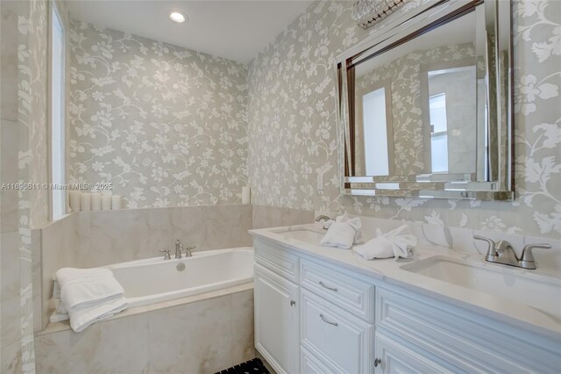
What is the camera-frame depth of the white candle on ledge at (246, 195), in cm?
287.9
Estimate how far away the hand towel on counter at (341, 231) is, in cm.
131.2
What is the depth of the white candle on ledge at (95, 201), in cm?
219.7
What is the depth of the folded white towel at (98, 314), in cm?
141.9
